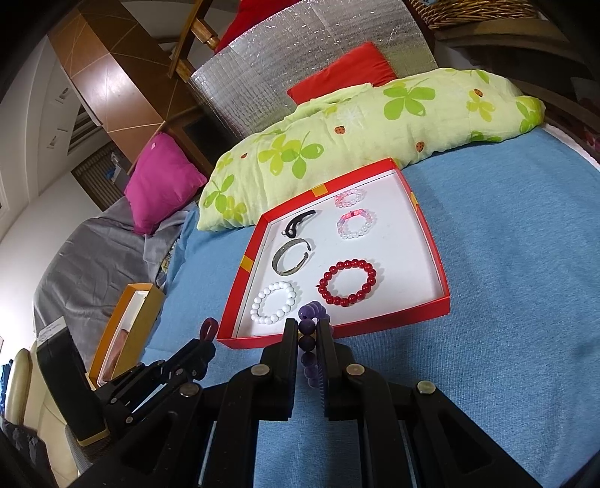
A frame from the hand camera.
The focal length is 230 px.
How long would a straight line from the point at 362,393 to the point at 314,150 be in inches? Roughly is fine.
16
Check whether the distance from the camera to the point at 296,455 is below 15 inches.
yes
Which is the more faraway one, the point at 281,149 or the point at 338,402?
point at 281,149
